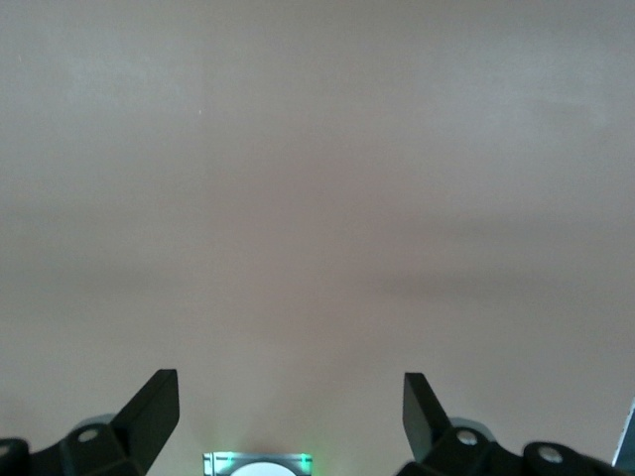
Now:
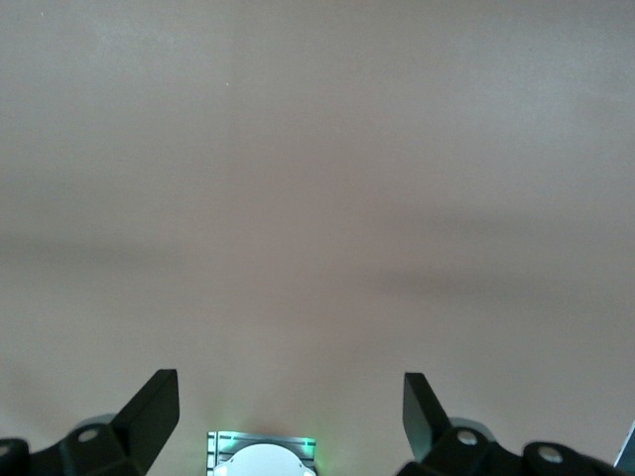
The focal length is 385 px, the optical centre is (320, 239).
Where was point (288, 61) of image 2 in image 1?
[256, 87]
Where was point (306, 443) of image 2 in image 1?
[303, 460]
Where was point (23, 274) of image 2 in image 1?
[12, 307]
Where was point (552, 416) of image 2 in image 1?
[545, 417]
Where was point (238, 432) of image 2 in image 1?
[234, 453]
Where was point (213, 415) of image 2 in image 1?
[208, 436]
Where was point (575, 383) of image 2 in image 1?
[566, 382]
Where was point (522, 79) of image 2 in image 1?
[482, 90]
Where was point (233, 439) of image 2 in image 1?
[230, 460]
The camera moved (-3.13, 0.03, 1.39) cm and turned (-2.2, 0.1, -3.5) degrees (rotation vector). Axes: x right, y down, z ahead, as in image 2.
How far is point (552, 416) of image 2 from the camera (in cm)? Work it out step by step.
Match in image 1: (545, 417)
Lens distortion: small
With the camera's turn undone = (545, 417) rotated by (2.2, -0.1, 3.5) degrees = (530, 412)
Parallax in x = 530 − 552 = -22 px
Pixels from centre = 530 − 320 = 210 px
Depth = (focal length × move right − pixels from centre × move ahead) ÷ parallax = (385 × (-3.13) − 210 × 1.39) ÷ (-22) = (-1205.05 − 291.9) ÷ (-22) = -1496.95 ÷ (-22) = 68.0 cm
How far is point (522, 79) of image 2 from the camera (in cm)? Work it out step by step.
Match in image 1: (482, 90)
Lens distortion: small
With the camera's turn undone = (482, 90) rotated by (2.2, -0.1, 3.5) degrees = (493, 83)
Parallax in x = 493 − 522 = -29 px
Pixels from centre = 493 − 320 = 173 px
Depth = (focal length × move right − pixels from centre × move ahead) ÷ parallax = (385 × (-3.13) − 173 × 1.39) ÷ (-29) = (-1205.05 − 240.47) ÷ (-29) = -1445.52 ÷ (-29) = 49.8 cm
